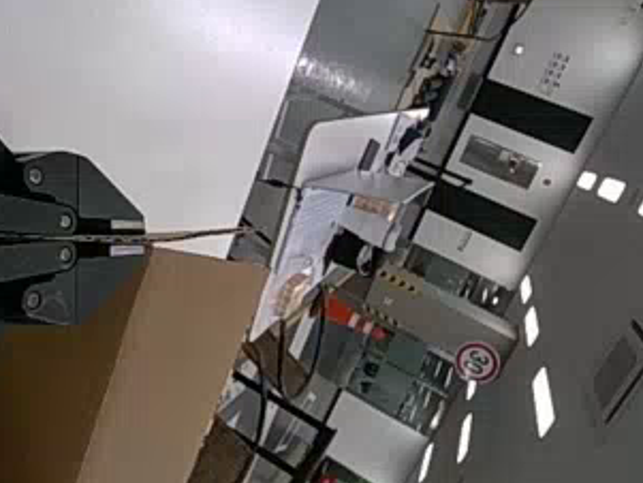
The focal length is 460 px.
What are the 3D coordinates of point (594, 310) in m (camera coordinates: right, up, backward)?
(2.989, -0.760, -4.976)

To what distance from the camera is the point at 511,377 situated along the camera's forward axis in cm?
687.7

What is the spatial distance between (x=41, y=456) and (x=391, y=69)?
12.795 feet

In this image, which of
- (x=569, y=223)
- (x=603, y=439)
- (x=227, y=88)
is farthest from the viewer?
(x=569, y=223)

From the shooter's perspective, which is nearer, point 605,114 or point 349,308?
point 349,308

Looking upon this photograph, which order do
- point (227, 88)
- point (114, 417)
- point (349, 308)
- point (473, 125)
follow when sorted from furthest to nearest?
1. point (473, 125)
2. point (349, 308)
3. point (227, 88)
4. point (114, 417)

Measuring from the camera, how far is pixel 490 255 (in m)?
10.353

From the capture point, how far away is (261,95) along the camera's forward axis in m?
0.505

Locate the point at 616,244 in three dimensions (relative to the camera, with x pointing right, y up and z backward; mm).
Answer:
(3446, -37, -5308)

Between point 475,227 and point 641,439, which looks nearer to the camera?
point 641,439

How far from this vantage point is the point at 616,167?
692.5 cm

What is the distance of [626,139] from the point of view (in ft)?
23.176

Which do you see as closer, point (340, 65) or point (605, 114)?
point (340, 65)

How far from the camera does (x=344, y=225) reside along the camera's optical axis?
147.1 centimetres

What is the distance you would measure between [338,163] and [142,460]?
975 mm

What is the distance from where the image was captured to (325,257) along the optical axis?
1.478 metres

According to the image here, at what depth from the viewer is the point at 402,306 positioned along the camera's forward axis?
8343 millimetres

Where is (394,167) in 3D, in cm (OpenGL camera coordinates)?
(27.0, 27.5, -171.4)

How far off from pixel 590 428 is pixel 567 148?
7.087 metres

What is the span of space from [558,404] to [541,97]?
688.2 cm

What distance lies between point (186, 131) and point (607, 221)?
22.778ft

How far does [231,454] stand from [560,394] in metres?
4.234

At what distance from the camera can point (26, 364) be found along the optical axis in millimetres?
291
